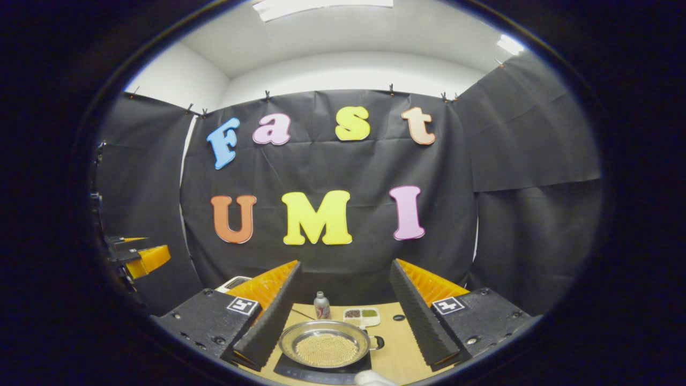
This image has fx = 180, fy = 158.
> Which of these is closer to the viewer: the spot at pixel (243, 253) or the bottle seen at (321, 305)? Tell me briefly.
The bottle seen at (321, 305), by the look of it.
